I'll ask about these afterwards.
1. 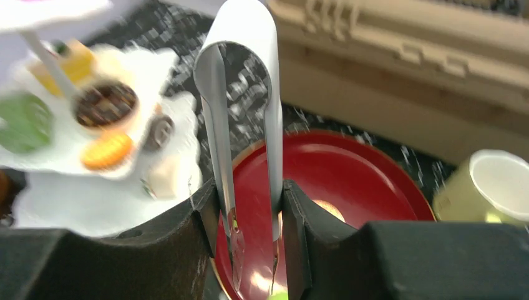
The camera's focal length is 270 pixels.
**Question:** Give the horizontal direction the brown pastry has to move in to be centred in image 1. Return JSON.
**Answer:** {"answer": "right"}

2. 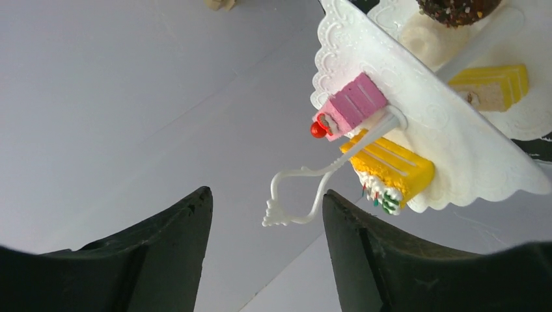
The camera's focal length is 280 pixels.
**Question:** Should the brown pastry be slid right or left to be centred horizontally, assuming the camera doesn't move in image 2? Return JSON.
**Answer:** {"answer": "left"}

